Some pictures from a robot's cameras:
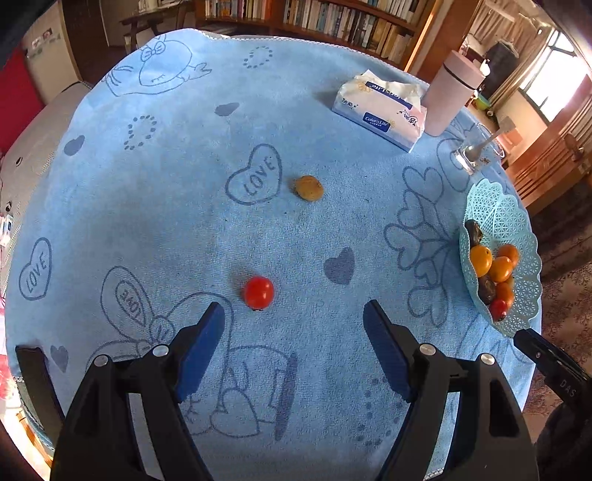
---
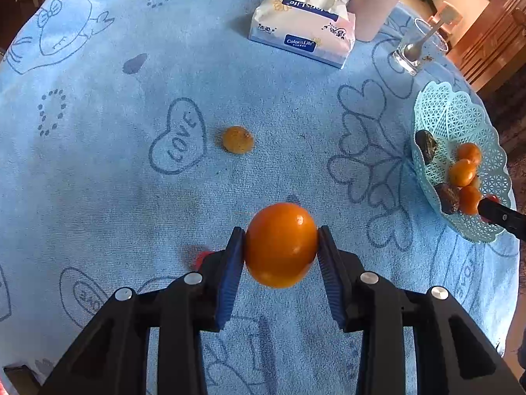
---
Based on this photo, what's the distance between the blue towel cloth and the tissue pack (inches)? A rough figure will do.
11 inches
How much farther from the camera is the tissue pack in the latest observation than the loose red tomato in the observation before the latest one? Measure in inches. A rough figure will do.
3 inches
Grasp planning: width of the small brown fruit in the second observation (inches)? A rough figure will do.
1 inch
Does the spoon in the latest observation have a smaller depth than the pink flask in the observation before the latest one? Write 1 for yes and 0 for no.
0
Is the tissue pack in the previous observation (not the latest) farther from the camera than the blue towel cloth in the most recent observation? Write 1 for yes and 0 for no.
1
